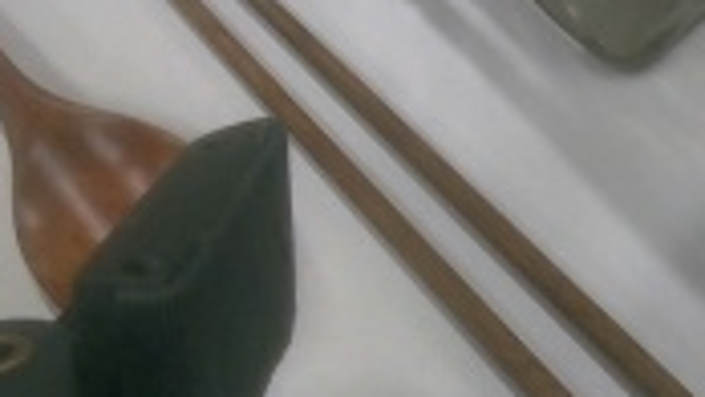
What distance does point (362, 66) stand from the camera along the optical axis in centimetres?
21.2

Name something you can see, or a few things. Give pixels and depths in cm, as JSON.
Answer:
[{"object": "brown chopsticks", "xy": [492, 224], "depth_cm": 19.1}, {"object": "wooden spoon", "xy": [10, 107], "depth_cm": 20.6}]

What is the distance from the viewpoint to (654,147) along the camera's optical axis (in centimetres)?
19.5

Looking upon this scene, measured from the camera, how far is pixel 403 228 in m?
0.194

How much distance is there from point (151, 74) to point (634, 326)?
0.127 metres

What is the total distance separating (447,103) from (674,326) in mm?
71

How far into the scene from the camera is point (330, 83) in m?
0.211

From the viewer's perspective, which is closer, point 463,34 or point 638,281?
point 638,281

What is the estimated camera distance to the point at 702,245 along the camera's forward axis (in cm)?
18.5

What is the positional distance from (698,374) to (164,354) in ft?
0.456

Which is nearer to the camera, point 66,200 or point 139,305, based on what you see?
point 139,305

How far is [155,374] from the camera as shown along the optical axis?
0.226 feet

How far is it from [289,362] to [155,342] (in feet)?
0.403

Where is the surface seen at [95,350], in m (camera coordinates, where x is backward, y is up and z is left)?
(-0.069, -0.011, 0.019)

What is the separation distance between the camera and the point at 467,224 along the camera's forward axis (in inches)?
7.66

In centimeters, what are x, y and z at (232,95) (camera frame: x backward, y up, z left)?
(-21.4, 2.5, 2.8)

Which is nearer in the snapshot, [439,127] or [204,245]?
[204,245]

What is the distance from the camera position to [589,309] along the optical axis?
0.593 ft
